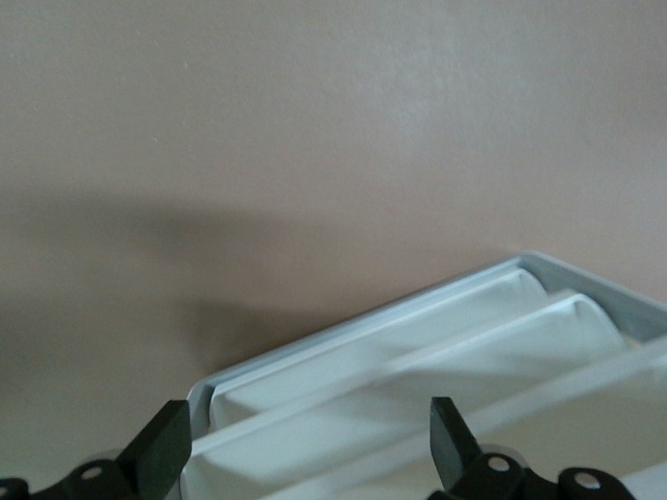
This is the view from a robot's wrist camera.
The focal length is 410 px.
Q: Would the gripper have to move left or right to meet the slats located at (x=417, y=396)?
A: Right.
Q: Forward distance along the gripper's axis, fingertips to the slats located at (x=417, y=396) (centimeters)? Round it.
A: About 7 centimetres.
